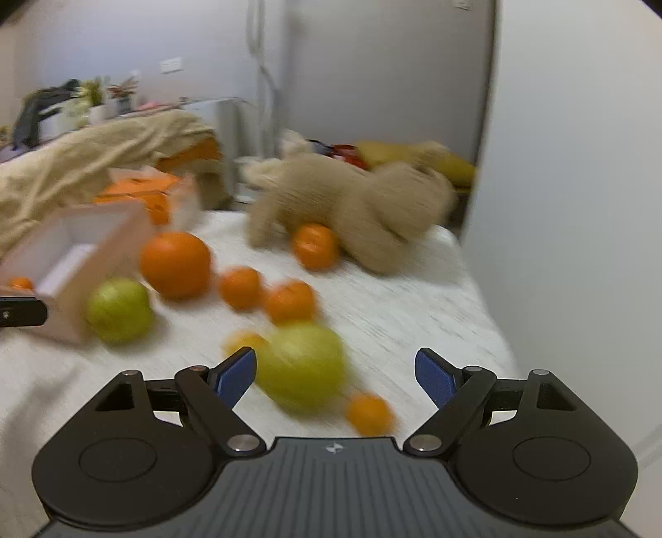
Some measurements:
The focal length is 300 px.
Please determine how far apart the green apple at (304, 366) and the surface at (262, 429) are. Answer in mm. Answer in a sentence.
It comes to 61 mm.
Check which of the green apple at (304, 366) and the surface at (256, 220) is farther from the camera. Answer in a sentence.
The surface at (256, 220) is the more distant one.
Less than 600 mm from the camera: is that where the surface at (351, 40) is?
No.
Checking: how far is the surface at (262, 429) from my camera right now in mm? Answer in a sentence.
It's about 188 mm away.
